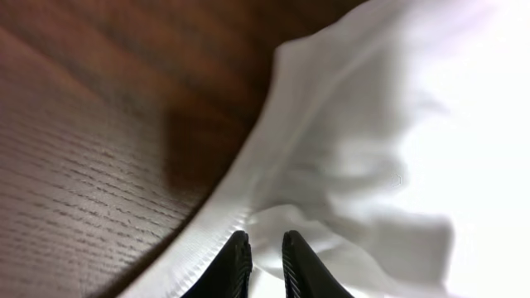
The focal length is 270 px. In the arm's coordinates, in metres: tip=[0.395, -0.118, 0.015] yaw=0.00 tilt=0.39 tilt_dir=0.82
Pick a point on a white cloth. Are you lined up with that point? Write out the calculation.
White cloth: at (379, 166)
Going straight down, the gripper lands at: (251, 218)
Error right in the image ≈ 0.060 m
Error up in the image ≈ 0.021 m
Image right, in the arm's axes = (cos(yaw), sin(yaw)) = (cos(0.00), sin(0.00)) = (1.000, 0.000)
Image up, in the arm's axes = (-sin(yaw), cos(yaw)) = (0.000, 1.000)
Move = error right · image right + error up · image up = 0.060 · (1.000, 0.000) + 0.021 · (0.000, 1.000) = (0.060, 0.021) m
Goal = tip + move = (0.395, -0.118) + (0.060, 0.021) = (0.455, -0.097) m
Length of the move = √(0.060² + 0.021²) = 0.064 m
Lined up (within 0.02 m)? 0.064 ≥ 0.02, so no
